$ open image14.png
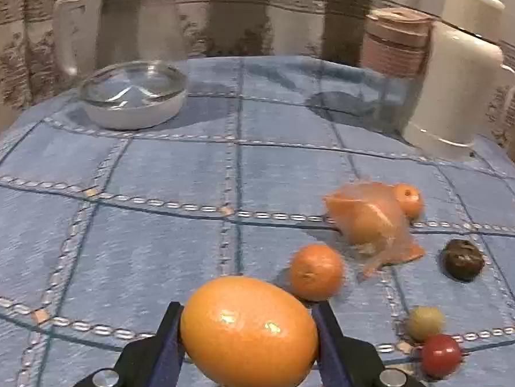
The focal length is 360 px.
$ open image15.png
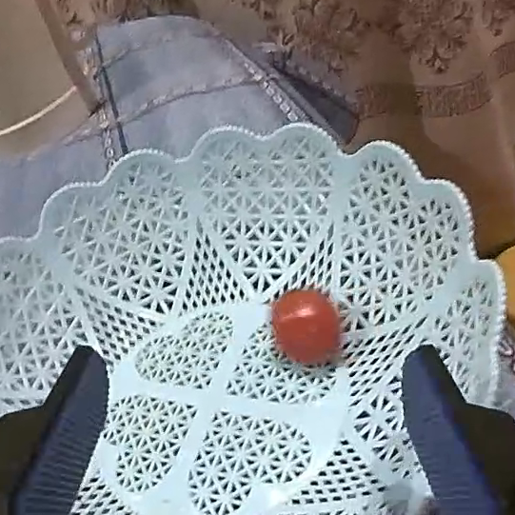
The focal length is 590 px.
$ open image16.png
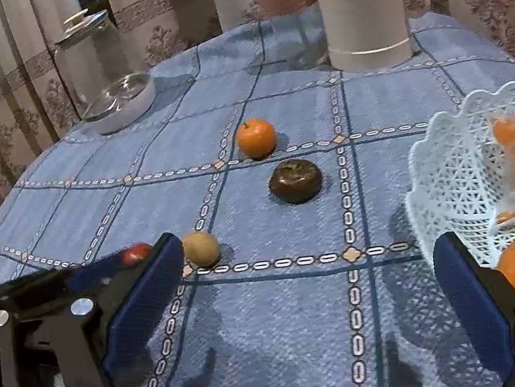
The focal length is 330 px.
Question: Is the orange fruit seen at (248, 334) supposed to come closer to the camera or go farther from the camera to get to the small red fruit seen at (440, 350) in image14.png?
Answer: farther

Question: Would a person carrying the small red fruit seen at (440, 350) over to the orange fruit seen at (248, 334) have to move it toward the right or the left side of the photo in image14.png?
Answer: left

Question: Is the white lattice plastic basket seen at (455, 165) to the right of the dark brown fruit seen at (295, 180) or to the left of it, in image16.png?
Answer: right

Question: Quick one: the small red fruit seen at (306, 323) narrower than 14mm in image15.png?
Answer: no

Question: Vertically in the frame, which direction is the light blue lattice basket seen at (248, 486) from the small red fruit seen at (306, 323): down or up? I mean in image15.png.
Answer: down

